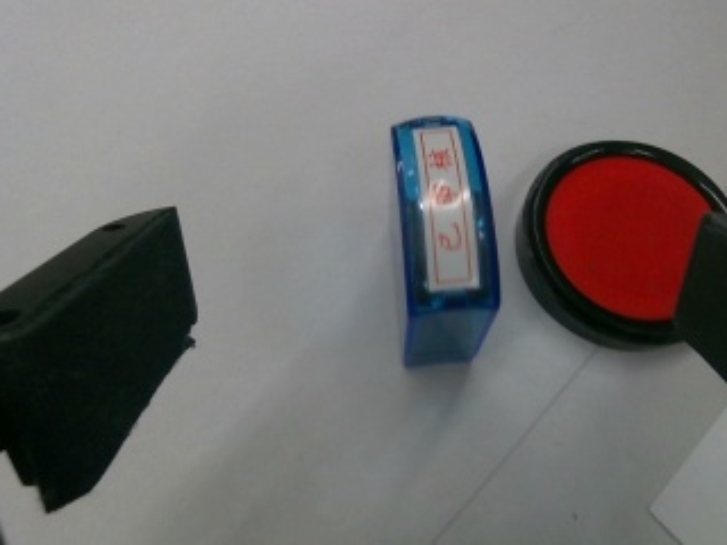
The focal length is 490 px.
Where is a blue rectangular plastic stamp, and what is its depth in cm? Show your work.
Location: (450, 262)
Opposite edges: (400, 242), (493, 236)
Size in the image = sqrt((493 - 400)**2 + (242 - 236)**2) = 93 px
Real size ~ 2.0 cm
Depth = focal length * real size / size in the image = 490 * 2.0 / 93 = 10.5 cm
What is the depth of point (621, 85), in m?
0.186
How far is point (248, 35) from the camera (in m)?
0.192
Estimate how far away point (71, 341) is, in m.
0.061
